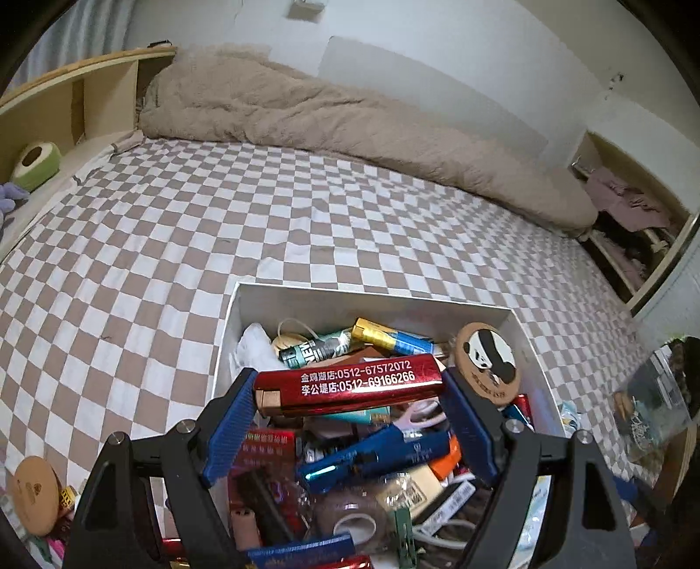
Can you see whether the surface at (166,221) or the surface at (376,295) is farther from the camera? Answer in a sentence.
Ranking the surface at (166,221) and the surface at (376,295) by depth, the farther comes out as the surface at (166,221).
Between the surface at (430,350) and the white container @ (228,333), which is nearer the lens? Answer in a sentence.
Of the white container @ (228,333) and the surface at (430,350), nearest the camera position is the white container @ (228,333).
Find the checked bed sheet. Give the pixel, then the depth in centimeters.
(306,219), 46 cm
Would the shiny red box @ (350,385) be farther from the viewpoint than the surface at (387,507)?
no
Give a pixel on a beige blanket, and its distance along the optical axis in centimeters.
(328,118), 66 cm
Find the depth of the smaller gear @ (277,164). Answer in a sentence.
No smaller gear in view, so I can't say.
